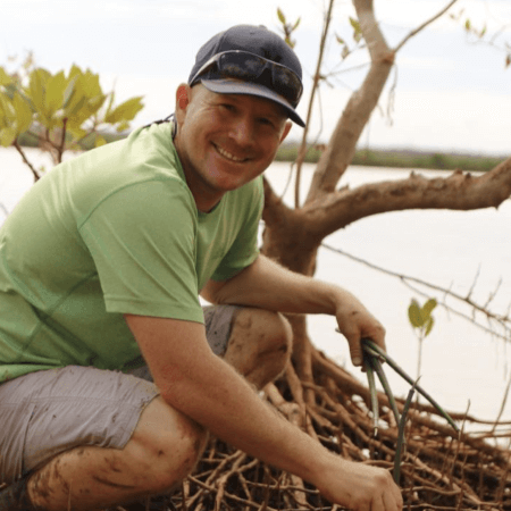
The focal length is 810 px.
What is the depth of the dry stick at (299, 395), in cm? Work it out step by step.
Opposite edges: (288, 361), (317, 439)
Actual span ~ 26.5 cm
Apparent span = sqrt((317 - 288)**2 + (439 - 361)**2) = 83 px
Depth = focal length * actual span / apparent span = 810 * 26.5 / 83 = 258.6 cm
